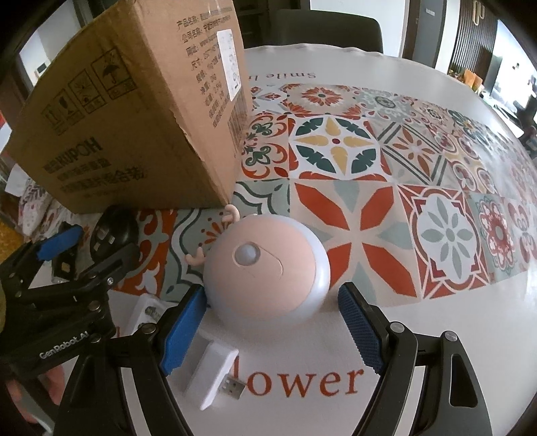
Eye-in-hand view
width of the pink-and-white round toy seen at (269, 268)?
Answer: Around 6.7cm
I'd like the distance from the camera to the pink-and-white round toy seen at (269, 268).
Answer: Around 9.7cm
